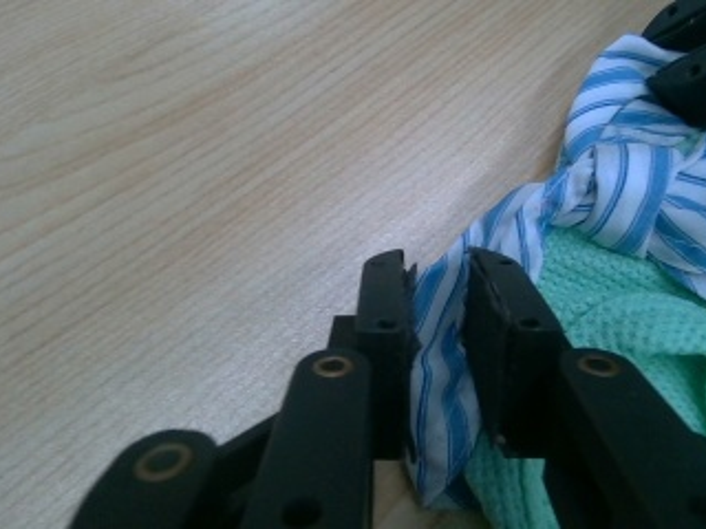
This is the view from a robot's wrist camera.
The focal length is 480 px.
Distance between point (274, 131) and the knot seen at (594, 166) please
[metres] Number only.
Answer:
0.08
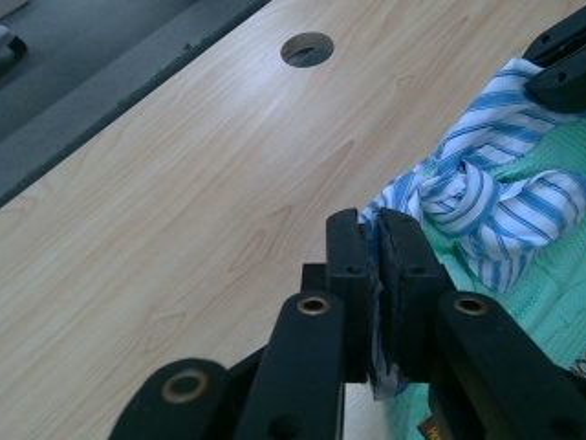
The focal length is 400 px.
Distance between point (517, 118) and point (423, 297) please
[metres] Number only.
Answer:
0.08
